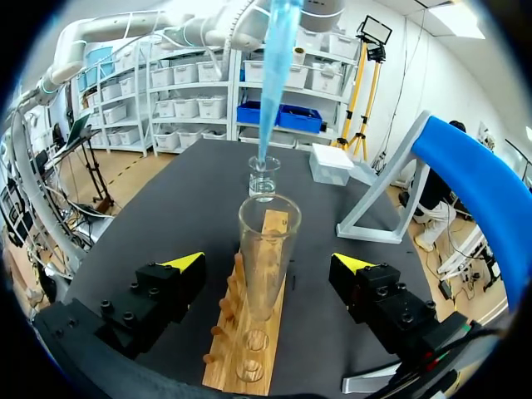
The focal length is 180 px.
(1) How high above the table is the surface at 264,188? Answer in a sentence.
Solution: Its height is 36 mm.
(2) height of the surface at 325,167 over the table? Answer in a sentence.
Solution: It's 48 mm up.
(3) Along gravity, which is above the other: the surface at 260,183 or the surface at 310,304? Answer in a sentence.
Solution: It's the surface at 260,183.
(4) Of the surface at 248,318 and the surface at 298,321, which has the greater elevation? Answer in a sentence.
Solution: The surface at 248,318 is higher.
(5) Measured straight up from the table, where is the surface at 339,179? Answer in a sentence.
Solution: Its height is 17 mm.
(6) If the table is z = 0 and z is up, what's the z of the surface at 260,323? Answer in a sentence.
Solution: It's 84 mm up.
